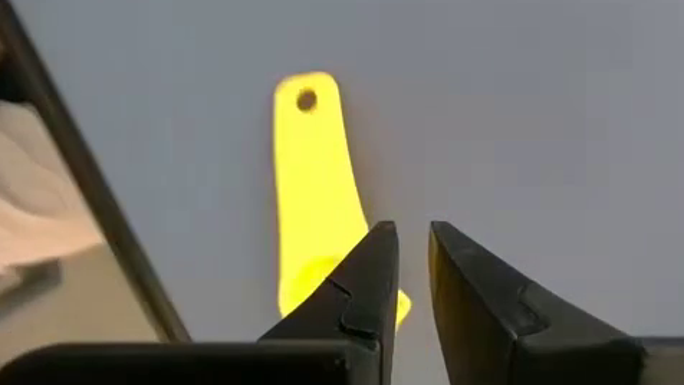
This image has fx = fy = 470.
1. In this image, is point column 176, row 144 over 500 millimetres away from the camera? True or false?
false
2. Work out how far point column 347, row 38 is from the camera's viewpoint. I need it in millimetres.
about 185 millimetres
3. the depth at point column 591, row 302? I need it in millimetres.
about 203 millimetres
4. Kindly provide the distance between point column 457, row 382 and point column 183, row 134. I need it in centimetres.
about 17.4 centimetres
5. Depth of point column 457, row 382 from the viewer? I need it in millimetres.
about 85 millimetres
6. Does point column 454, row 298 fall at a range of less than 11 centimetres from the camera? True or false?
true
